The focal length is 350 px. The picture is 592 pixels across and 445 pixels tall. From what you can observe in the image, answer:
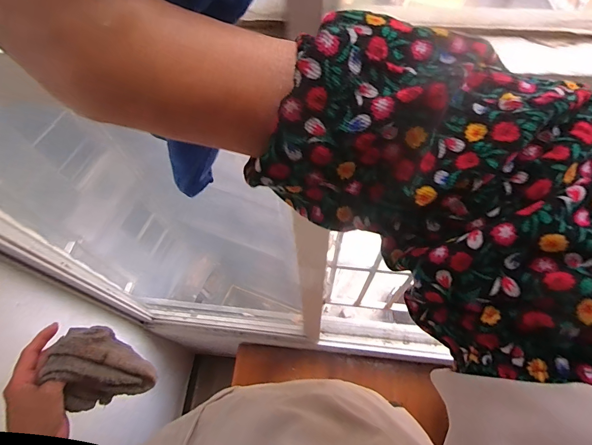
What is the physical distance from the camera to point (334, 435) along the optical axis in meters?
0.23

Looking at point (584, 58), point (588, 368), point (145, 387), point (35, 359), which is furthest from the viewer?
point (145, 387)

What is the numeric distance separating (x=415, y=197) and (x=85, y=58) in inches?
5.98

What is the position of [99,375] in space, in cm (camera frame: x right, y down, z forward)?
(-23.8, 18.5, 42.4)

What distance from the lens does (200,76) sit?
0.14 metres

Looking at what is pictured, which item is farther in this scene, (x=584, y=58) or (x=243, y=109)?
(x=584, y=58)

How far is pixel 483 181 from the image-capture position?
13.8 cm

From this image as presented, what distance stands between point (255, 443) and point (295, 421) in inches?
1.25

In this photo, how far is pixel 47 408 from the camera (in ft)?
1.24

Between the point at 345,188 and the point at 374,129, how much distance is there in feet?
0.10

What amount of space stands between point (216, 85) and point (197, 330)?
4.329 feet

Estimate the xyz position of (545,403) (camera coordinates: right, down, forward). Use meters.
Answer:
(0.087, 0.063, 0.123)

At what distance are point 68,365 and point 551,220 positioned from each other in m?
0.48

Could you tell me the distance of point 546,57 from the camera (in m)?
0.23

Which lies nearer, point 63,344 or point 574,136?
point 574,136

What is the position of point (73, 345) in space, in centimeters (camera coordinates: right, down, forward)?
(-26.6, 14.7, 41.8)

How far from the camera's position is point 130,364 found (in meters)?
0.48

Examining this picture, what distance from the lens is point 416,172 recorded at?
14.0cm

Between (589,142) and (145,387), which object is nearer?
(589,142)

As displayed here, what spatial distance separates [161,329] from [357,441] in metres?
1.24

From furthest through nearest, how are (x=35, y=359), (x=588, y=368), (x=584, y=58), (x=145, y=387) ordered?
(x=145, y=387), (x=35, y=359), (x=584, y=58), (x=588, y=368)

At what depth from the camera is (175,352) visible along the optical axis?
149.3 cm

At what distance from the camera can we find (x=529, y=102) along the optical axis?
0.456 ft
